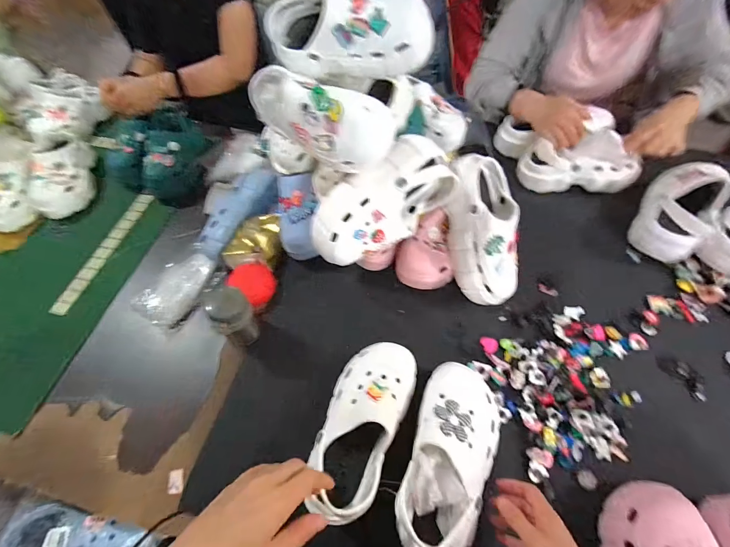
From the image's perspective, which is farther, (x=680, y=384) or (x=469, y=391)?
(x=680, y=384)

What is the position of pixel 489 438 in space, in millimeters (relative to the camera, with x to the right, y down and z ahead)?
(170, 225, 459)

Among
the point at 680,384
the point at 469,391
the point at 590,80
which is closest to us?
the point at 469,391

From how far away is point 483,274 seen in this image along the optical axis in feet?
1.850

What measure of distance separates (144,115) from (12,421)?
0.830m

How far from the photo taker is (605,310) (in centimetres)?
63.7

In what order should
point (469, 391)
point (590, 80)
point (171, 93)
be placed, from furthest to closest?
point (171, 93) → point (590, 80) → point (469, 391)

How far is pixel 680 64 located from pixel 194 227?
4.063 feet

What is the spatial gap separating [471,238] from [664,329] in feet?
1.262

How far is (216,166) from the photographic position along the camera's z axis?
948 millimetres

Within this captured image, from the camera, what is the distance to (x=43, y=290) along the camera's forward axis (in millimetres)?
839

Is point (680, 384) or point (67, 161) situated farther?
point (67, 161)

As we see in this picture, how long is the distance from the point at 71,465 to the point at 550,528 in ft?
2.628

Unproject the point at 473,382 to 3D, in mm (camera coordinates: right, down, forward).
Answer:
(159, 161, 495)

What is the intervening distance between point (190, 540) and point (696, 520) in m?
0.555

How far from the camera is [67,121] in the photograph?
38.47 inches

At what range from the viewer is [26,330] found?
812 millimetres

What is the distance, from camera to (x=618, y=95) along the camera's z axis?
0.902m

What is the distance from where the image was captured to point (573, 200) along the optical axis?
76.4 cm

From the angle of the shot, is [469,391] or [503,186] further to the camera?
[503,186]

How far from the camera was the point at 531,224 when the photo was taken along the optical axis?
0.768 m

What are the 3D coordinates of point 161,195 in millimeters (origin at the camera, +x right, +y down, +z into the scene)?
(-542, -207, 896)

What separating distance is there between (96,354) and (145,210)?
1.249ft
